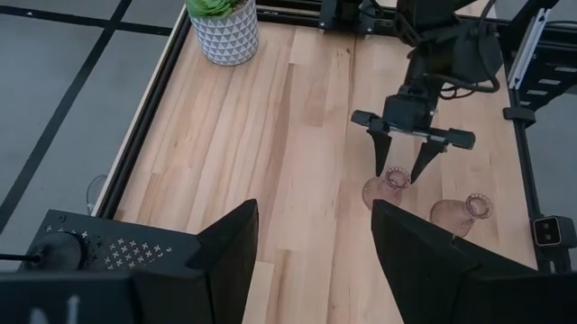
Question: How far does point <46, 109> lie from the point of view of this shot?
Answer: The depth is 159.5 cm.

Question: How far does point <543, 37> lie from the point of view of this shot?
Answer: The depth is 64.7 cm.

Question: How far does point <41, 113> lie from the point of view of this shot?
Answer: The depth is 158.4 cm.

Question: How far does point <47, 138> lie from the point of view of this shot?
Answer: The depth is 152.2 cm.

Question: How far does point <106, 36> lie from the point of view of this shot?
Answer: The depth is 181.8 cm.

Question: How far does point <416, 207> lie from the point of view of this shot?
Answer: The depth is 51.6 cm.

